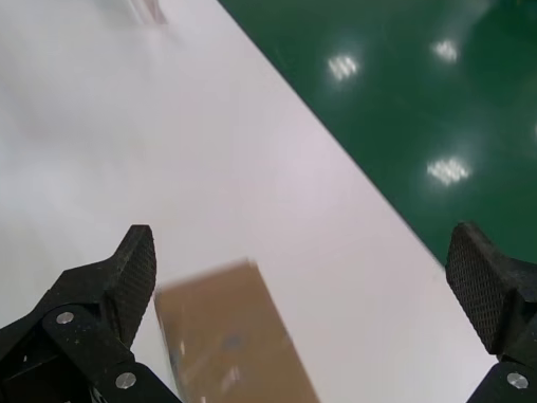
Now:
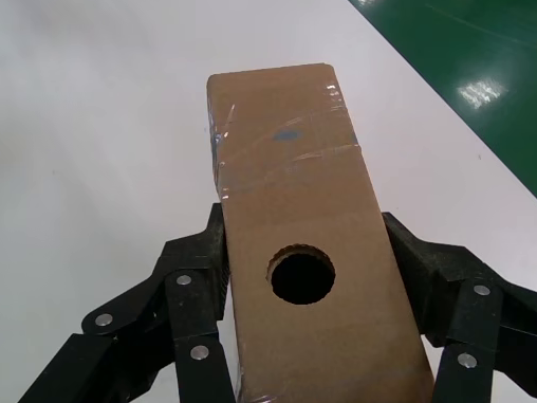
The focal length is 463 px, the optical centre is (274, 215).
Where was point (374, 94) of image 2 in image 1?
[347, 203]
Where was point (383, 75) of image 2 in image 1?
[354, 184]
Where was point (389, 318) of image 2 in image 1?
out of view
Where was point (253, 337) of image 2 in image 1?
out of view
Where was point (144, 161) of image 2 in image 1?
hidden
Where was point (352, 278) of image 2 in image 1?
out of view
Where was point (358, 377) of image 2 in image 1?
out of view
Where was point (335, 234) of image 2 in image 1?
out of view
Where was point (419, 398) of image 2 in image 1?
on the gripper
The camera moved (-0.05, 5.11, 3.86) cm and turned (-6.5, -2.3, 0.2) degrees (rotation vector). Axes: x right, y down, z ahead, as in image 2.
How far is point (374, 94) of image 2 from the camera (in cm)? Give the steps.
Same point in image 1: (347, 203)
Lens distortion: small
With the camera's turn undone = (347, 203) rotated by (6.5, 2.3, -0.2) degrees = (367, 149)
Parallax in y = 149 - 94 = 55 px
Pixels from centre = 149 - 215 = -66 px
Depth = (focal length * move down - pixels from centre * move ahead) / parallax = (463 * 5.11 - (-66) * 3.86) / 55 = (2365.93 - (-254.76)) / 55 = 2620.69 / 55 = 47.6 cm
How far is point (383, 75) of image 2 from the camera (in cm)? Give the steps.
Same point in image 1: (354, 184)
Lens distortion: small
With the camera's turn undone = (354, 184) rotated by (6.5, 2.3, -0.2) degrees = (374, 130)
Parallax in y = 130 - 75 = 55 px
Pixels from centre = 130 - 215 = -85 px
Depth = (focal length * move down - pixels from centre * move ahead) / parallax = (463 * 5.11 - (-85) * 3.86) / 55 = (2365.93 - (-328.1)) / 55 = 2694.03 / 55 = 49.0 cm
